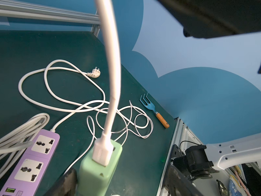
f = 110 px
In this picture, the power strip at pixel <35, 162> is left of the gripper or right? Left
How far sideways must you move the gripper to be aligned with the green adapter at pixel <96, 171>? Left: 18 mm
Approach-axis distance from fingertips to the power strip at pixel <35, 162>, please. 85 mm
